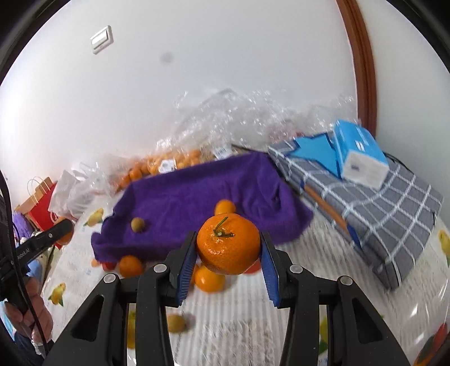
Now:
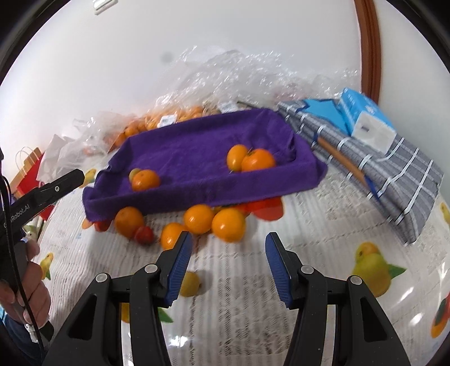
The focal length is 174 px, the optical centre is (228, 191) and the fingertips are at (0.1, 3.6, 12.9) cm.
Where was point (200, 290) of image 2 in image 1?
[185, 329]
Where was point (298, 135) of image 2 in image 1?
[285, 183]
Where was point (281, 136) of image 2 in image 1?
[268, 186]
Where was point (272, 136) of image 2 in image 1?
[260, 186]
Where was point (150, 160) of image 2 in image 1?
[150, 208]
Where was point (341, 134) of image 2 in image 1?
[328, 179]
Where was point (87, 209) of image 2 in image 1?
[95, 251]
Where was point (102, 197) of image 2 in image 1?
[107, 242]
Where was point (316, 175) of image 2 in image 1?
[298, 226]
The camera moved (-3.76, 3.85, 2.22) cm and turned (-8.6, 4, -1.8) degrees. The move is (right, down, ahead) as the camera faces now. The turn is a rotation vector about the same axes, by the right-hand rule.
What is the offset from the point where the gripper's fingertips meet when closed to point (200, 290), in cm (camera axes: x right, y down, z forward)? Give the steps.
Same point in image 1: (185, 329)
Lens distortion: too large to triangulate
Depth ≈ 14.1 cm
Right of the camera ≈ -2.6 cm
Down from the camera ≈ 9.2 cm
Offset = (right, down, depth) - fingertips = (-2.6, 9.2, 14.1) - (0.1, 3.6, 12.9) = (-2.7, 5.6, 1.2) cm
Between the fingers? no
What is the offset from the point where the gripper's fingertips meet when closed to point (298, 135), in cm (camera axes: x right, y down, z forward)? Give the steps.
Same point in image 1: (285, 183)
Lens distortion: too large to triangulate
Depth ≈ 23.2 cm
Right of the camera ≈ 10.3 cm
Down from the camera ≈ -8.2 cm
Offset = (right, down, depth) - fingertips = (10.3, -8.2, 23.2) - (0.1, 3.6, 12.9) = (10.2, -11.8, 10.3) cm
Between the fingers? no
